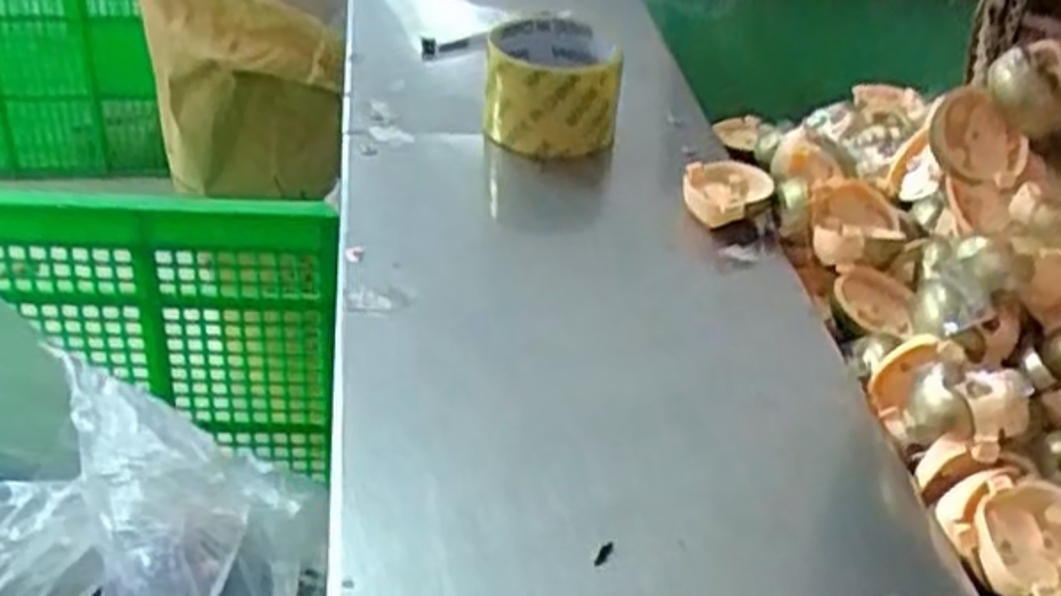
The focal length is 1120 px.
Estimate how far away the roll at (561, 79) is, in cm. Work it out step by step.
Edges: (553, 16), (553, 160)
True size ≈ 9.1 cm
Size in the image = 160 − 16 = 144 px
Distance = focal length × true size ÷ size in the image = 1120 × 9.1 ÷ 144 = 70.8 cm
